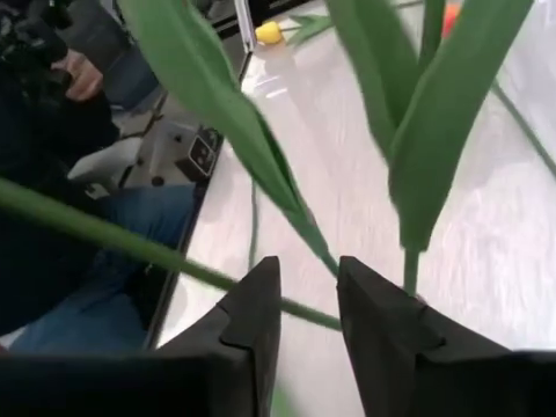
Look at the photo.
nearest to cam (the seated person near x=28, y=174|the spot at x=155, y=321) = spot at x=155, y=321
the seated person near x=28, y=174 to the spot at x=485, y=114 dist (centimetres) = 66.7
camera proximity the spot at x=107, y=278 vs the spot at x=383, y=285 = spot at x=383, y=285
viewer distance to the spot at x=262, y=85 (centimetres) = 61.8
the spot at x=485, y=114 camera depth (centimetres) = 37.9
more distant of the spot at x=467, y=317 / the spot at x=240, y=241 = spot at x=240, y=241
